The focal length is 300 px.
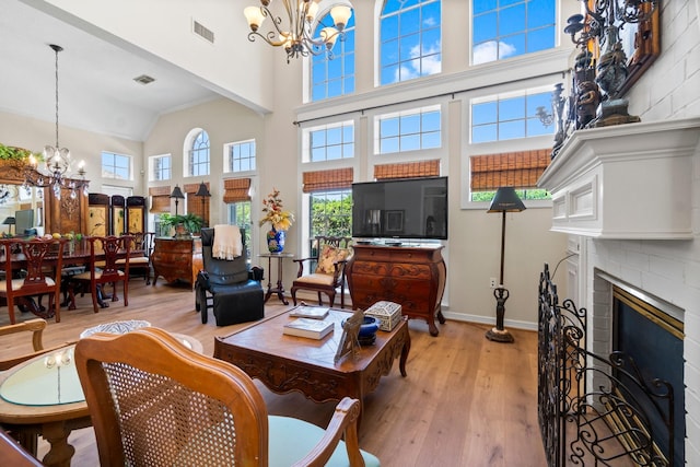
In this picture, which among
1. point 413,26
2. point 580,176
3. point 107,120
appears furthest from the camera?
point 107,120

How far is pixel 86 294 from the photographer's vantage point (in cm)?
495

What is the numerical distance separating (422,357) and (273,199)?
310 cm

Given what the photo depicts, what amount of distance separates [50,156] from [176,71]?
102 inches

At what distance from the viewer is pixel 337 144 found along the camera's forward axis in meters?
4.62

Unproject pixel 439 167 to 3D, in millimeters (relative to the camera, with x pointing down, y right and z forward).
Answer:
(-823, 1119, 3795)

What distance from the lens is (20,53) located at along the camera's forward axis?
436cm

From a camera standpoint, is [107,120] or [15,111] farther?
[107,120]

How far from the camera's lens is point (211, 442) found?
0.60m

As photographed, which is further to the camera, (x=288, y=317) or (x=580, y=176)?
(x=288, y=317)

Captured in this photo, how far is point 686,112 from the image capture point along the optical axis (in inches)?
39.8

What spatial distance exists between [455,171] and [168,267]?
511 cm

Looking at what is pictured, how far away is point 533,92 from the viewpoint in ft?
11.2

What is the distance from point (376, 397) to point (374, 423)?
27cm

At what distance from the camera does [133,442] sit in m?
0.74

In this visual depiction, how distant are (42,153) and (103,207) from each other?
1.30 m

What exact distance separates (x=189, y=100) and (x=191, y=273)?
346cm

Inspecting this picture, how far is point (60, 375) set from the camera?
1240 millimetres

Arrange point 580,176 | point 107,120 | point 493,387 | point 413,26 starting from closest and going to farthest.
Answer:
1. point 580,176
2. point 493,387
3. point 413,26
4. point 107,120

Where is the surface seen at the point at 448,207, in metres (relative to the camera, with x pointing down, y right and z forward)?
(-0.32, 1.22, 3.73)

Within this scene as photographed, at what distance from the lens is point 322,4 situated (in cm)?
448

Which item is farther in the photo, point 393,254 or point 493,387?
point 393,254

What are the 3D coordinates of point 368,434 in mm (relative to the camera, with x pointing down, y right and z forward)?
(1135, 102, 1706)
